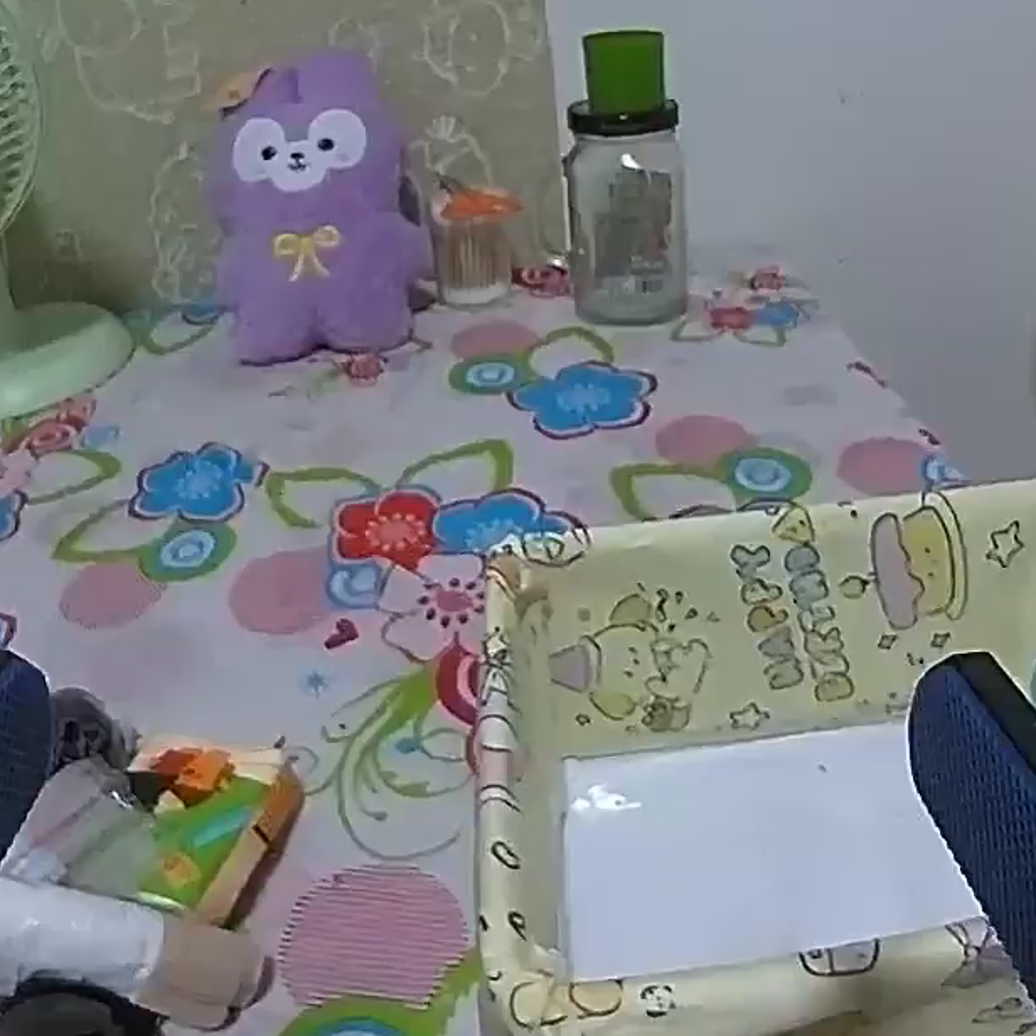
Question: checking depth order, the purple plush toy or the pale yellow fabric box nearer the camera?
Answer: the pale yellow fabric box

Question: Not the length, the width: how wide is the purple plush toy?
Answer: roughly 0.124 meters

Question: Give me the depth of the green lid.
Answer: roughly 0.613 meters

